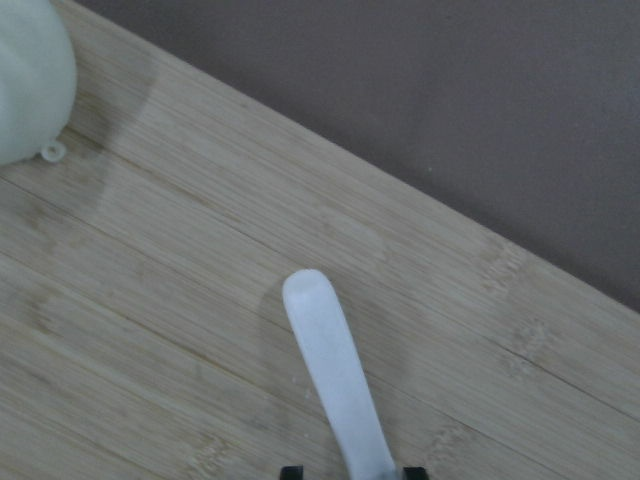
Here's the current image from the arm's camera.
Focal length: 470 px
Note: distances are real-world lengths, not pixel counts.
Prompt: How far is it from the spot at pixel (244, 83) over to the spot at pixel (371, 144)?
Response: 0.051 meters

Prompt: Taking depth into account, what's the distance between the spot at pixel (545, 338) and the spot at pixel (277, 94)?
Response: 0.129 meters

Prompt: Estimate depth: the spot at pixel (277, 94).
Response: 0.170 meters

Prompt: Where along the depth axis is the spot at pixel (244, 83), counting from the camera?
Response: 0.169 meters

